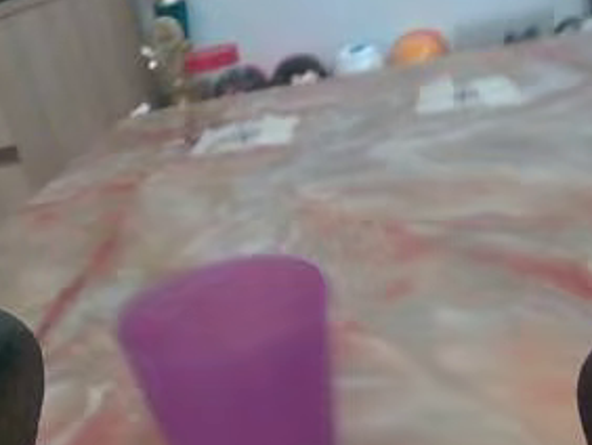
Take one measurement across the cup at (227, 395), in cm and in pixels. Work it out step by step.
Physical span ≈ 6.2 cm
Opposite edges: (146, 399), (333, 391)
Apparent span = √((333 − 146)² + (399 − 391)²) = 187 px
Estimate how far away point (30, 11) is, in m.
1.156
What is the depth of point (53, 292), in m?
0.561
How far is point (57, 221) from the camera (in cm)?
71.6
